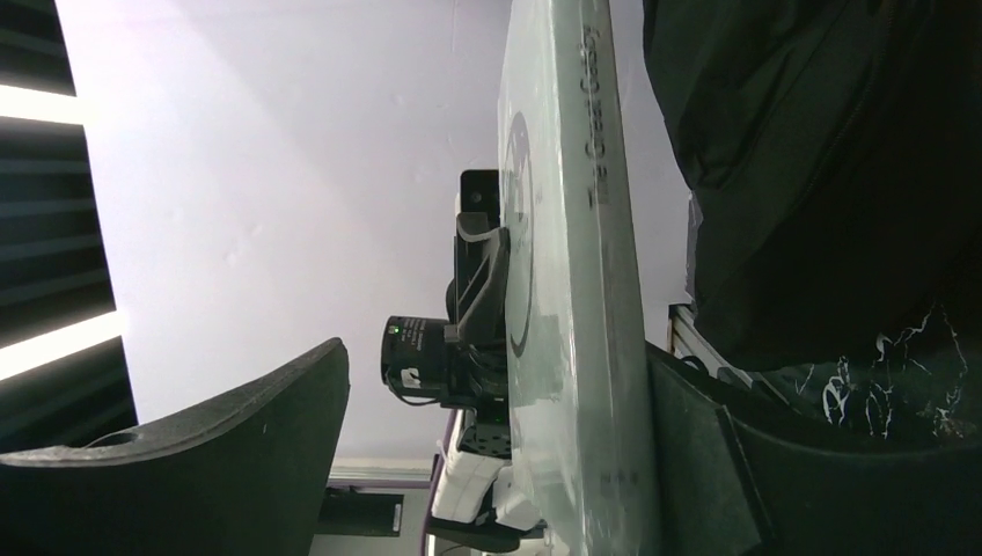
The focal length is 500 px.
[INFO] the bag at pixel x=840, y=150 lateral displacement from the jaws: Right: 164 millimetres
[INFO] the bag at pixel x=840, y=150 forward distance from tips along the approach axis: 111 millimetres
